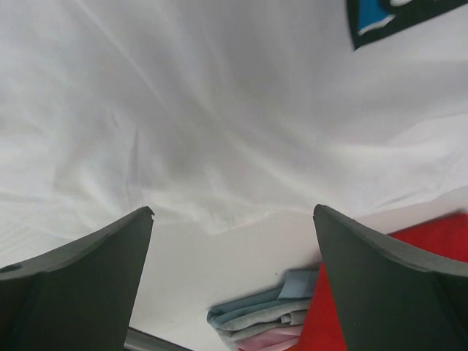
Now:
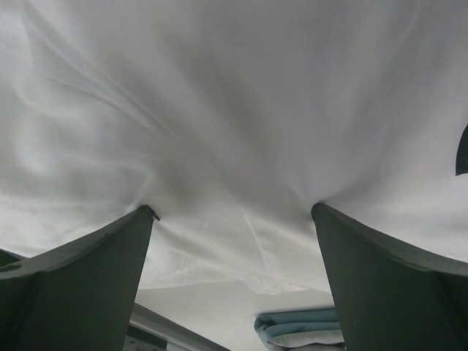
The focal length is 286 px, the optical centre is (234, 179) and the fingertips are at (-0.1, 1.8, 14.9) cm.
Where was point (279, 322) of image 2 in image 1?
[227, 310]
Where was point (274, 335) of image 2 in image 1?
[223, 322]
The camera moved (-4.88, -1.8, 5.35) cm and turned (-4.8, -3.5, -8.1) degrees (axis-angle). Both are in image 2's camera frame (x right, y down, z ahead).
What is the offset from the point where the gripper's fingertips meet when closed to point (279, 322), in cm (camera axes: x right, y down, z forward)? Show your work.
Same point in image 1: (227, 310)
Lens distortion: small
Corrected for the turn = (227, 310) rotated by (4.8, 3.5, 8.1) degrees = (228, 281)
Parallax in x = 228 - 279 = -51 px
Pixels from centre = 228 - 234 = -6 px
Depth = (focal length · move right - pixels from centre · move ahead) / parallax = (286 · (-4.88) - (-6) · 5.35) / (-51) = (-1395.68 - (-32.1)) / (-51) = -1363.58 / (-51) = 26.7 cm
Right of the camera = (x - centre x) · depth / focal length = (279 - 234) · 26.7 / 286 = 4.2 cm
Down from the camera = (y - centre y) · depth / focal length = (322 - 179) · 26.7 / 286 = 13.3 cm
From the fingertips = (right, down, depth) - fingertips = (4.2, 13.3, 26.7) - (-0.1, 1.8, 14.9) = (4.3, 11.5, 11.8) cm
Between the fingers? no
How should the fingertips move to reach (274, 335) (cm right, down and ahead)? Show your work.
Same point in image 1: (223, 322)
Lens distortion: small
Corrected for the turn = (223, 322) rotated by (4.8, 3.5, 8.1) degrees = (223, 291)
Parallax in x = 223 - 274 = -51 px
Pixels from centre = 223 - 234 = -11 px
Depth = (focal length · move right - pixels from centre · move ahead) / parallax = (286 · (-4.88) - (-11) · 5.35) / (-51) = (-1395.68 - (-58.85)) / (-51) = -1336.83 / (-51) = 26.2 cm
Right of the camera ≈ 3.7 cm
Down from the camera ≈ 14.4 cm
From the fingertips = (right, down, depth) - fingertips = (3.7, 14.4, 26.2) - (-0.1, 1.8, 14.9) = (3.8, 12.6, 11.3) cm
Between the fingers? no
